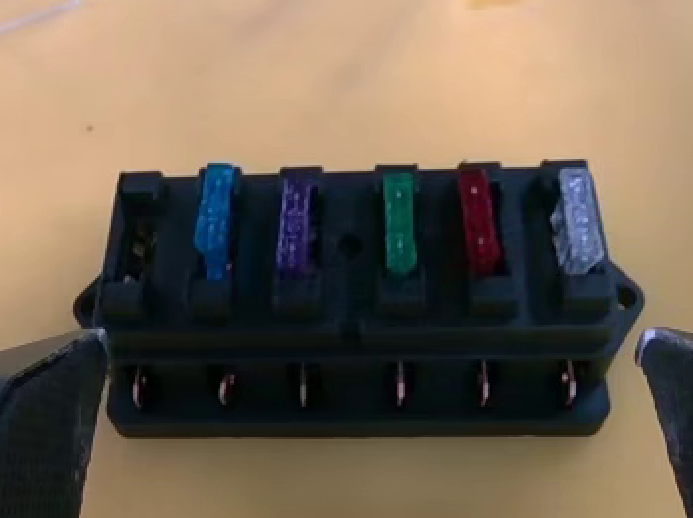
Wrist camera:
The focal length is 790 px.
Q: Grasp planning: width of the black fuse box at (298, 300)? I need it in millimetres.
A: 47 millimetres.
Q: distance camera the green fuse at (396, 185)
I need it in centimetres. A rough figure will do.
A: 13 centimetres.
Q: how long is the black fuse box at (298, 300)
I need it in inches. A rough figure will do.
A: 4 inches.
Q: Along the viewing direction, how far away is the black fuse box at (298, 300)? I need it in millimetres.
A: 126 millimetres.
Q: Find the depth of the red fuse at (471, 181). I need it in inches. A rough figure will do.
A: 5 inches.
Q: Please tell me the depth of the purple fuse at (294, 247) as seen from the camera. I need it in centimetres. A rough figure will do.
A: 13 centimetres.
